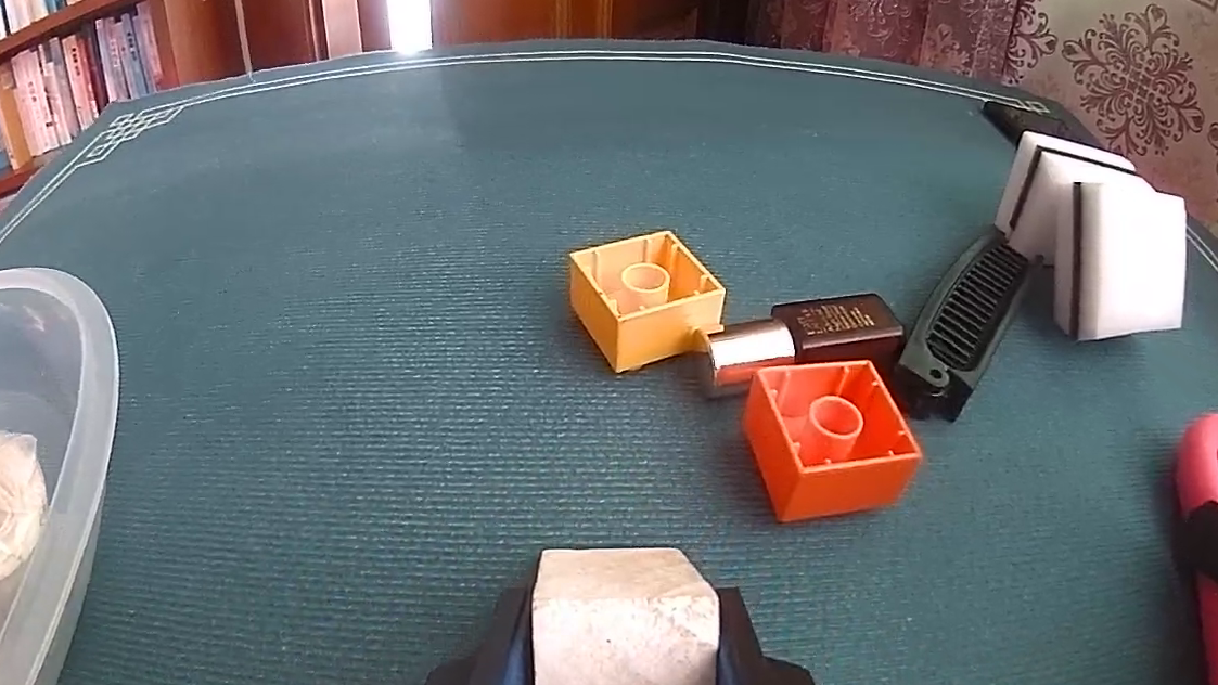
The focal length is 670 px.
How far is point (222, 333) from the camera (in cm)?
18.4
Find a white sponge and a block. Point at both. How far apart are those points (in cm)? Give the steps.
White sponge: pixel (1120, 234), depth ≈ 16.6 cm
Block: pixel (644, 297), depth ≈ 16.8 cm
Gap in the image plane ≈ 16.3 cm
Depth gap = 16.8 − 16.6 = 0.2 cm
Straight-line distance = √(gap in the image plane² + depth gap²) = √(16.3² + 0.2²) = 16.3 cm
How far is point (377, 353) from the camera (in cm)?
17.8
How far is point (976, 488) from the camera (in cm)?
15.5
